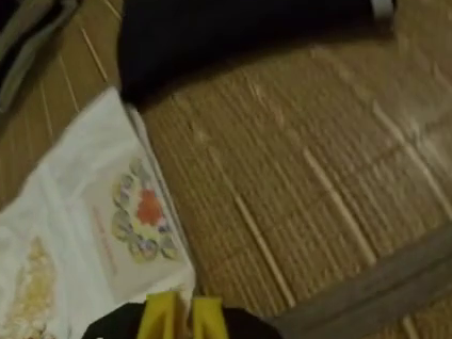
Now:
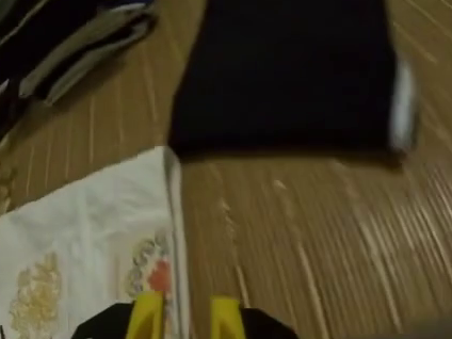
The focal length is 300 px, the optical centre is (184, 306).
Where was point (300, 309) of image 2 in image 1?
[326, 227]
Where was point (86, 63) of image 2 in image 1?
[26, 55]
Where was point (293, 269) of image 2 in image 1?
[305, 180]
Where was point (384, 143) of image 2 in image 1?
[367, 12]
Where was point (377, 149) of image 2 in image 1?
[360, 24]
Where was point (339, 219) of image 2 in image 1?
[342, 108]
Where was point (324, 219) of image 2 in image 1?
[324, 112]
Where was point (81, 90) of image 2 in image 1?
[29, 83]
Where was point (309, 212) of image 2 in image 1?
[304, 110]
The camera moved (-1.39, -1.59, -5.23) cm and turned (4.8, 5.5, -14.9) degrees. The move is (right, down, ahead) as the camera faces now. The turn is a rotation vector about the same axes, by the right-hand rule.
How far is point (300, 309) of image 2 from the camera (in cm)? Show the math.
Same point in image 1: (326, 227)
Lens distortion: too large to triangulate
Depth ≈ 24.9 cm
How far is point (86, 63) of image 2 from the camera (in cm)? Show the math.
Same point in image 1: (26, 55)
Lens distortion: too large to triangulate
Depth ≈ 47.4 cm
